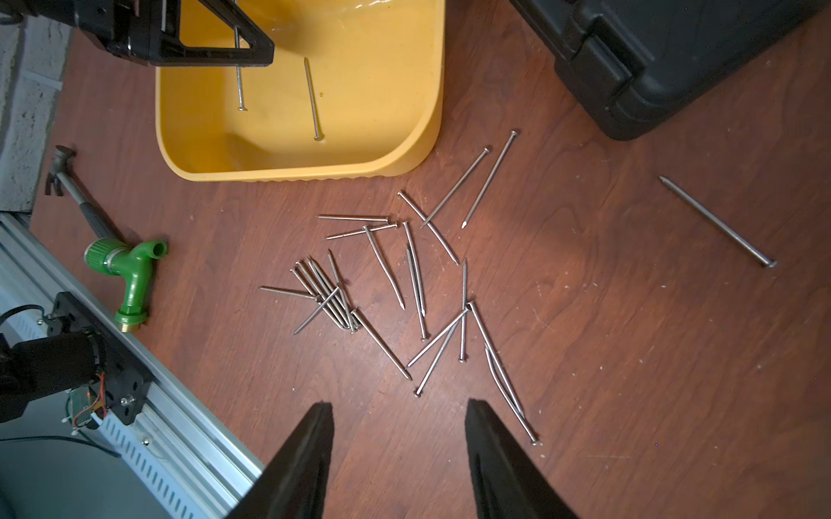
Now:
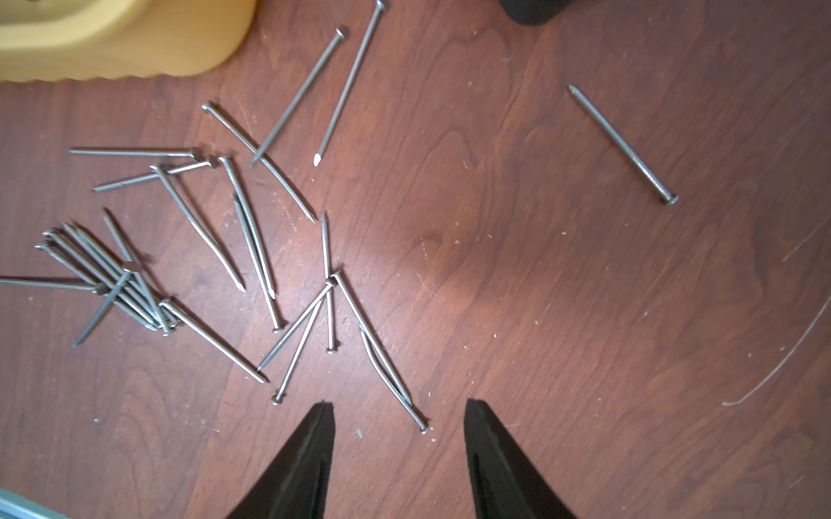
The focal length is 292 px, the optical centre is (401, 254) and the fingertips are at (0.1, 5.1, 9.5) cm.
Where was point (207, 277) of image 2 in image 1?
[381, 297]
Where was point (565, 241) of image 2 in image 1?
[665, 293]
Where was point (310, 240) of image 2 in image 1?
[453, 277]
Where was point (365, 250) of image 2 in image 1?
[493, 287]
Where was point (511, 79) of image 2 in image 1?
[610, 173]
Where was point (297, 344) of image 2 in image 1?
[437, 353]
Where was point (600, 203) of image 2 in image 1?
[697, 263]
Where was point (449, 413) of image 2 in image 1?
[558, 433]
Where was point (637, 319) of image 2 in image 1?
[750, 371]
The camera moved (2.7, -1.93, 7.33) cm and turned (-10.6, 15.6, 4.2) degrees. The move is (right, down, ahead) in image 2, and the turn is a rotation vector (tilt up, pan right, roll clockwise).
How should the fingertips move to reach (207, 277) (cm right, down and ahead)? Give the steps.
In image 1: (381, 297)
Lens distortion: small
With the camera's turn undone = (381, 297) rotated by (10.6, -15.6, -4.2) degrees = (299, 248)
Shift in x = 299 - 207 = 92 px
Pixels from centre = 299 - 401 = -102 px
Depth = (focal length · move right - pixels from centre · move ahead) / shift = (292 · 2.7 - (-102) · 7.33) / 92 = (788.4 - (-747.66)) / 92 = 1536.06 / 92 = 16.7 cm
Right of the camera = (x - centre x) · depth / focal length = (207 - 401) · 16.7 / 292 = -11.1 cm
Down from the camera = (y - centre y) · depth / focal length = (277 - 254) · 16.7 / 292 = 1.3 cm
From the fingertips = (right, down, depth) - fingertips = (-11.1, 1.3, 16.7) - (0.1, 5.1, 9.5) = (-11.2, -3.8, 7.2) cm
Between the fingers? no
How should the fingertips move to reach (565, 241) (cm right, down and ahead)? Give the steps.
In image 1: (665, 293)
Lens distortion: small
With the camera's turn undone = (665, 293) rotated by (10.6, -15.6, -4.2) degrees = (546, 223)
Shift in x = 546 - 565 = -19 px
Pixels from centre = 546 - 401 = 145 px
Depth = (focal length · move right - pixels from centre · move ahead) / shift = (292 · 2.7 - 145 · 7.33) / (-19) = (788.4 - 1062.85) / (-19) = -274.45 / (-19) = 14.4 cm
Right of the camera = (x - centre x) · depth / focal length = (565 - 401) · 14.4 / 292 = 8.1 cm
Down from the camera = (y - centre y) · depth / focal length = (241 - 254) · 14.4 / 292 = -0.6 cm
From the fingertips = (right, down, depth) - fingertips = (8.1, -0.6, 14.4) - (0.1, 5.1, 9.5) = (8.0, -5.7, 4.9) cm
Between the fingers? no
